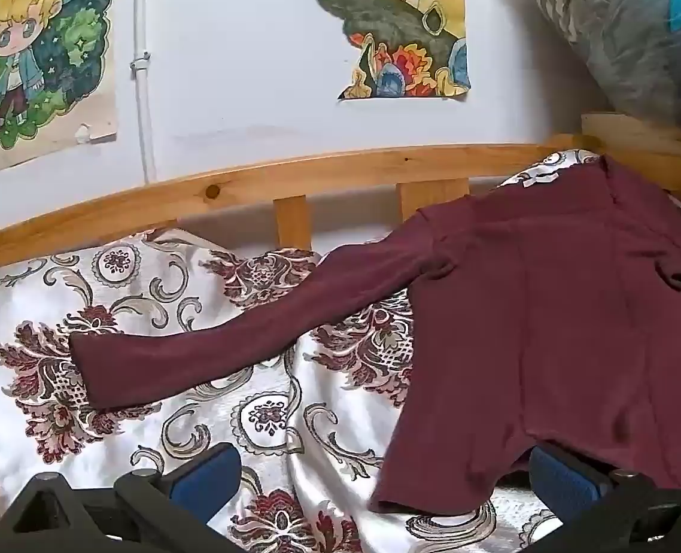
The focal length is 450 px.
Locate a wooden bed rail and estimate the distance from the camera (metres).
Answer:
[321,178], 0.629 metres

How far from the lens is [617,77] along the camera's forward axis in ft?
1.779

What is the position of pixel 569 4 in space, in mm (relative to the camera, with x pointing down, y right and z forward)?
(-460, 349, 561)

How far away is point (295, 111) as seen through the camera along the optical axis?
661 mm

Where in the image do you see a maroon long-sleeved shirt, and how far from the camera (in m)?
(560, 315), 0.406 m

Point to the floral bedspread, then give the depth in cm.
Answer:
(171, 405), 37.6 cm

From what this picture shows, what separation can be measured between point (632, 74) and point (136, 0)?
0.745 m

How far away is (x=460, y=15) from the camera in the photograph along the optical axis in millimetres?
677

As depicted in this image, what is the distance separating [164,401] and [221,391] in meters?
0.058

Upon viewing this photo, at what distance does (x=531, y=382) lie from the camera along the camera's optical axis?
0.341 m

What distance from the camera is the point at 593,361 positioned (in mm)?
340

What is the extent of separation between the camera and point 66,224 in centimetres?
54.7

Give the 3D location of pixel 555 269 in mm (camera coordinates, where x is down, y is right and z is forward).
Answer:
(-13, 243, 469)

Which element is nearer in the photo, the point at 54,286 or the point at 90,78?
the point at 54,286

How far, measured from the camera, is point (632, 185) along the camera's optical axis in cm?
52.7

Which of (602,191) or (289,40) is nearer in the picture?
(602,191)

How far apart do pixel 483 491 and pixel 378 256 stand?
0.339 meters

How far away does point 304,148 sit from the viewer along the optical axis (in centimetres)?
67.6

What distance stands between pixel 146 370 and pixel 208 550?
0.367 metres

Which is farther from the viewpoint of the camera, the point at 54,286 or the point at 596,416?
the point at 54,286
